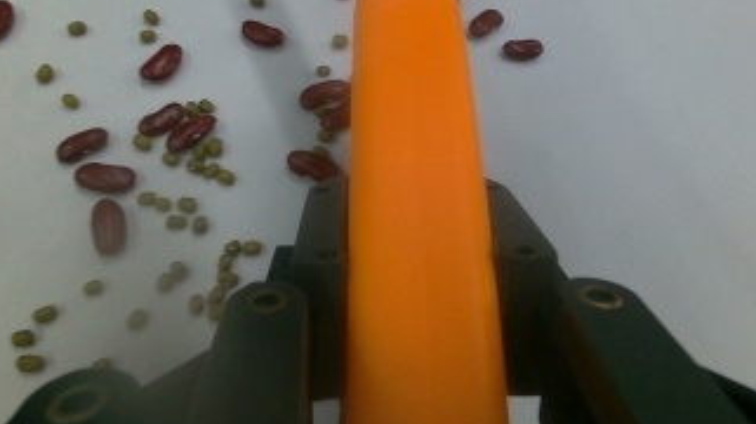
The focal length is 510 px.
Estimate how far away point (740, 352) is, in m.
0.15
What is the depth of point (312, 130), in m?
0.16
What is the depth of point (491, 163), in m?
0.17
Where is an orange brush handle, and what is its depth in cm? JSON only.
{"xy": [425, 342], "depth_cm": 7.0}
